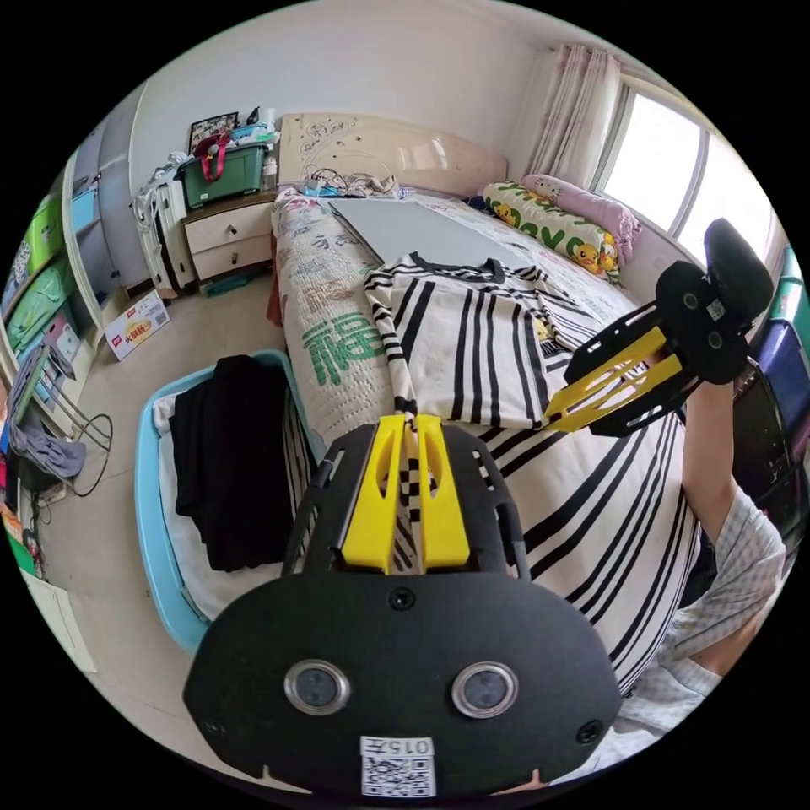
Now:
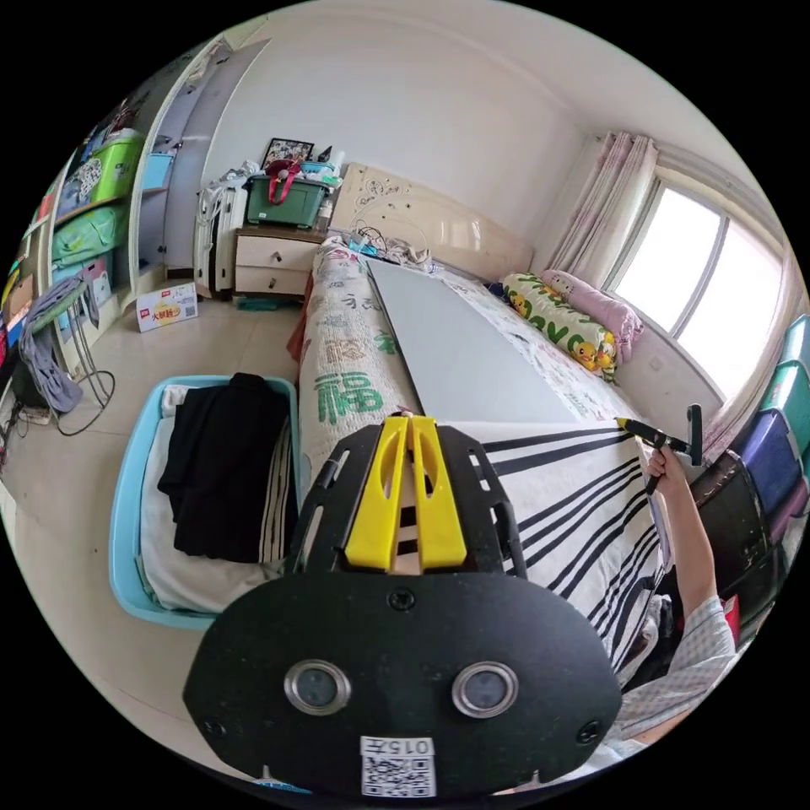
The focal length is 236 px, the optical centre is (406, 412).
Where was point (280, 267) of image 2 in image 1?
[238, 239]
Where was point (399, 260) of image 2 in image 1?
[364, 193]
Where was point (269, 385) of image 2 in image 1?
[258, 361]
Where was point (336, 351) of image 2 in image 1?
[318, 297]
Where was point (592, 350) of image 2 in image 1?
[594, 252]
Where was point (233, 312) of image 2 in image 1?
[204, 301]
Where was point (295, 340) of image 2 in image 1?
[273, 305]
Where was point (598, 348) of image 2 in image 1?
[600, 249]
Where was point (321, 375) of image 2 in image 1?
[308, 330]
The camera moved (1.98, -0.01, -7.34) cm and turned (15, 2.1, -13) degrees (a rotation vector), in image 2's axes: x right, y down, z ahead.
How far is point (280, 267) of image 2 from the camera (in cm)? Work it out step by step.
In image 1: (238, 239)
Lens distortion: too large to triangulate
Depth ~ 134.0 cm
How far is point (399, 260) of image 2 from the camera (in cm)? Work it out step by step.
In image 1: (364, 193)
Lens distortion: too large to triangulate
Depth ~ 153.8 cm
